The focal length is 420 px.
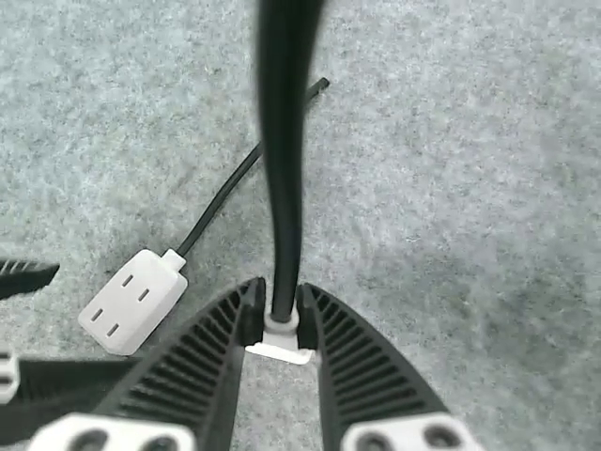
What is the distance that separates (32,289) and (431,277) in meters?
0.193

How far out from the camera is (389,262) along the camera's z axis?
21.6 centimetres

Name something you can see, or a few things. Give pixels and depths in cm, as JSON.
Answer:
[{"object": "white two-prong plug", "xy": [281, 341], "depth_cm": 12.3}, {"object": "socket", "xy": [131, 301], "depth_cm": 21.1}]

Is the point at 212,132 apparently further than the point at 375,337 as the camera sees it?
Yes

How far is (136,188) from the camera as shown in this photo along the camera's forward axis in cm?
25.1

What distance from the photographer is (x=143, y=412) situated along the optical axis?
7.8 centimetres

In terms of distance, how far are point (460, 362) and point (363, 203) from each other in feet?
0.298

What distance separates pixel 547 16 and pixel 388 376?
0.786 feet

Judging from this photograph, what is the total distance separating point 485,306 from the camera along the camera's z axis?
0.203 m

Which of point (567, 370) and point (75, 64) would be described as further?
point (75, 64)

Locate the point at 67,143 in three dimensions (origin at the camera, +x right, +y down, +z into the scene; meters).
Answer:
(-0.153, -0.052, 0.268)

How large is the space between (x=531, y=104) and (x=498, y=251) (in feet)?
0.270

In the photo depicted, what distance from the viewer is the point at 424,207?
221 mm

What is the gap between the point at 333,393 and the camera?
3.43 inches

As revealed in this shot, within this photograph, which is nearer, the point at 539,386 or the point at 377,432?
the point at 377,432

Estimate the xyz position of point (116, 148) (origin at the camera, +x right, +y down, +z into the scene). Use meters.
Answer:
(-0.118, -0.047, 0.261)

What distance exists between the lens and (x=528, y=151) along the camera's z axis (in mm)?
219

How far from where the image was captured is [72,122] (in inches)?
10.69
